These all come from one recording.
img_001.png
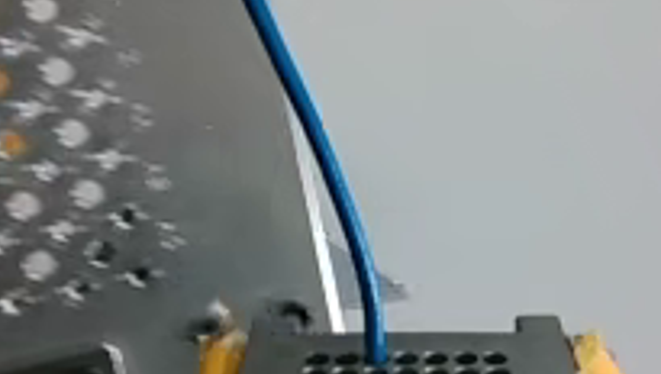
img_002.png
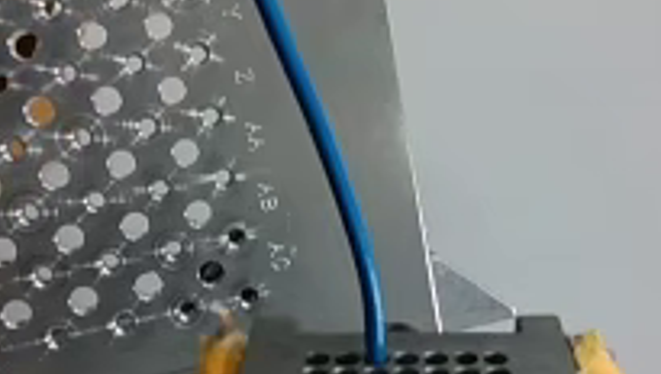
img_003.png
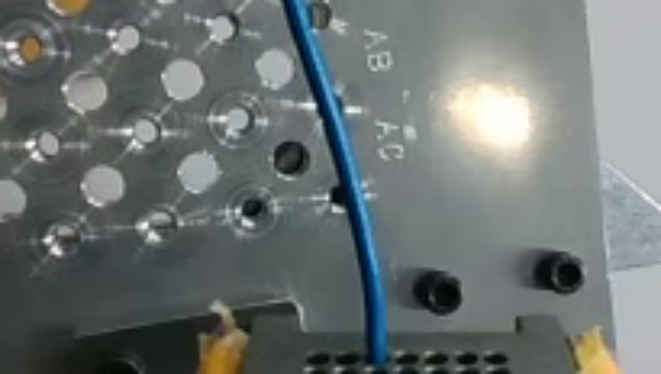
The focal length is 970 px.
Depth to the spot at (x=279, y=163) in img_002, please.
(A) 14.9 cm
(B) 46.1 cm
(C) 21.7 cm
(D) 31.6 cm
D
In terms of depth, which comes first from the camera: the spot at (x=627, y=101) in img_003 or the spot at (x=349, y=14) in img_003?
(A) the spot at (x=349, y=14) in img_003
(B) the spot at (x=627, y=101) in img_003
A
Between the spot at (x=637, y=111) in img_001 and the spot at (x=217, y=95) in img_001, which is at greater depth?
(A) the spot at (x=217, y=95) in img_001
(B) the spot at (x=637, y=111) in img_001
B
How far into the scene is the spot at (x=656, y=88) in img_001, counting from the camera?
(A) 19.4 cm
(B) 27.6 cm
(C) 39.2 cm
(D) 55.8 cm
C
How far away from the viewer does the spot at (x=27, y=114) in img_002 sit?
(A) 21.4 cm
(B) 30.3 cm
B
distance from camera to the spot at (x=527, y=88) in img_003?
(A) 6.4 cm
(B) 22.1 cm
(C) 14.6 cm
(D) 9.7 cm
B
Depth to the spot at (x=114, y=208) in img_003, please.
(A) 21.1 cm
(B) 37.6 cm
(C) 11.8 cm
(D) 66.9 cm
A
